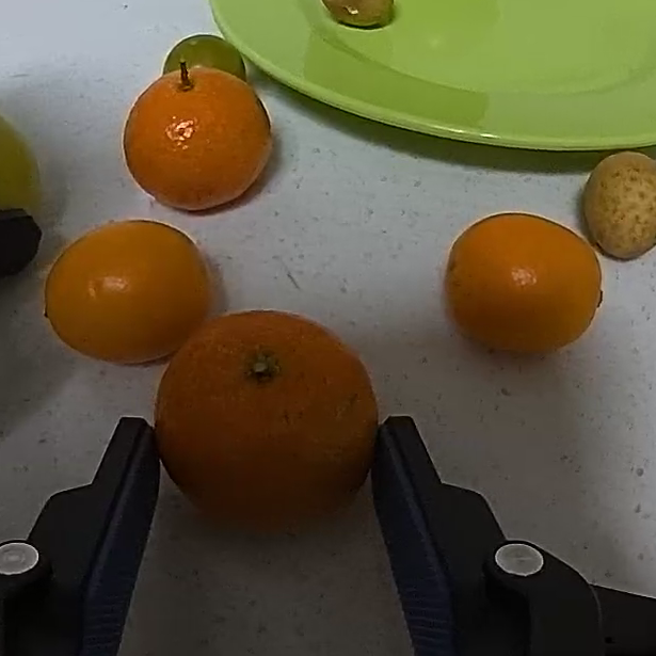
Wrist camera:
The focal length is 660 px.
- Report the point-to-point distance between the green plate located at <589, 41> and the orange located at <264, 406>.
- 20.1 centimeters
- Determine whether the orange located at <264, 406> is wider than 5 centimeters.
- nope
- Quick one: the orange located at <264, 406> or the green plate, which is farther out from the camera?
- the green plate
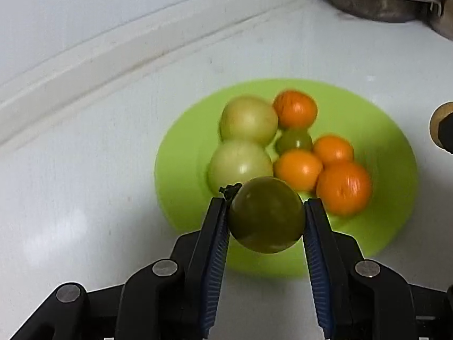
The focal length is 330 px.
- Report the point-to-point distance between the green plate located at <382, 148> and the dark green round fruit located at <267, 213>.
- 20.1 centimeters
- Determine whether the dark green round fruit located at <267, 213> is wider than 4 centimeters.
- nope
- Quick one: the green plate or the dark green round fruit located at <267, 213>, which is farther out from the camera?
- the green plate
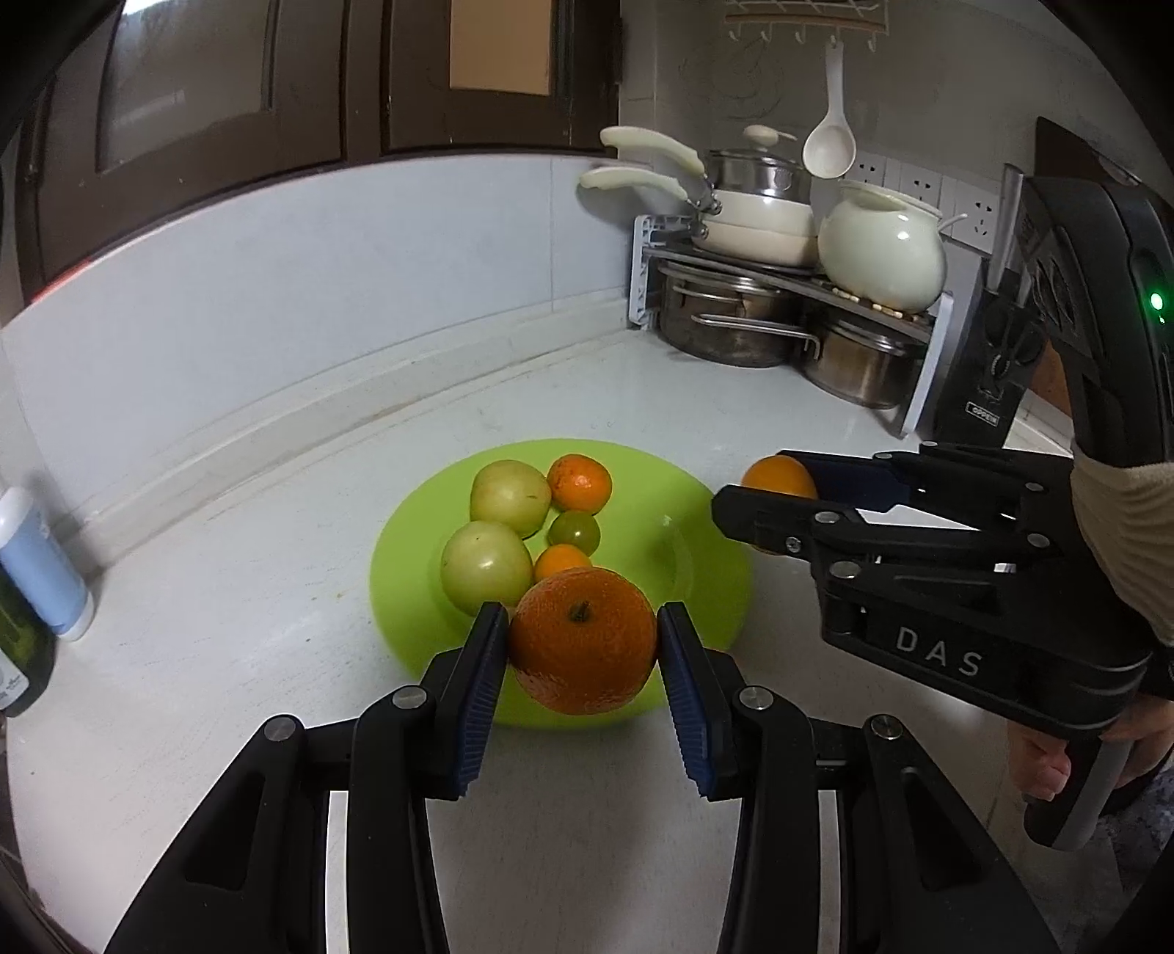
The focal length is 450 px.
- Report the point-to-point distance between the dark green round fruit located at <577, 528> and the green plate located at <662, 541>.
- 5.7 centimeters
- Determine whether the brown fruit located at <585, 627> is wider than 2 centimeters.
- yep
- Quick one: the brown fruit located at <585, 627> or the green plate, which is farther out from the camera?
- the green plate
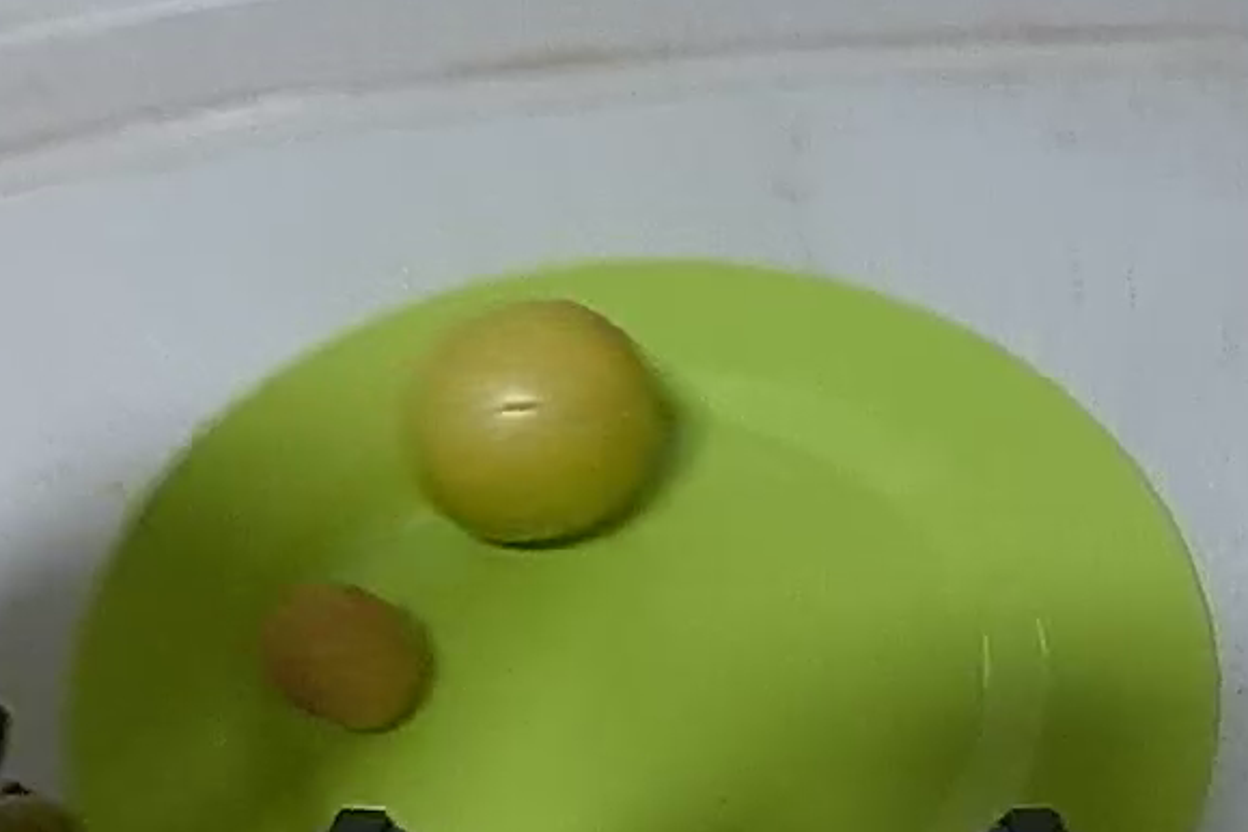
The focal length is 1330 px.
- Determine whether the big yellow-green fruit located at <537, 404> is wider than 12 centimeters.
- nope
